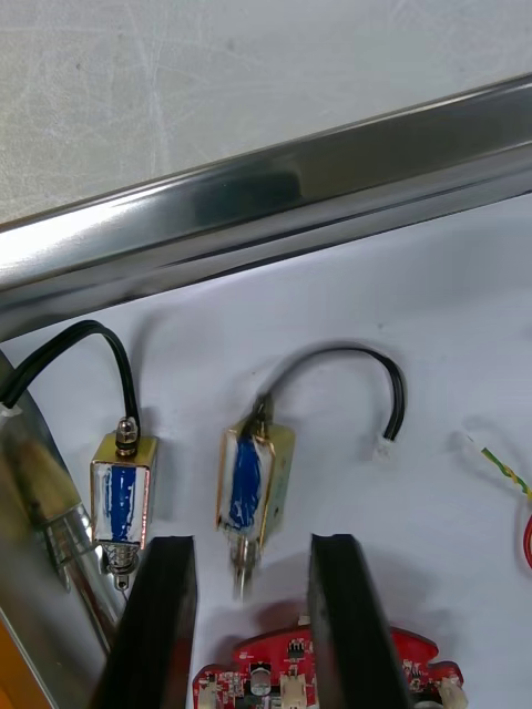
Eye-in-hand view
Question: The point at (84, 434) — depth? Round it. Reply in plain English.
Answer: 13cm.

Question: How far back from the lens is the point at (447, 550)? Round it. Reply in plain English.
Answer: Its depth is about 14cm.

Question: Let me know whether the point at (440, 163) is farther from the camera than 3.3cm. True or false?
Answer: True

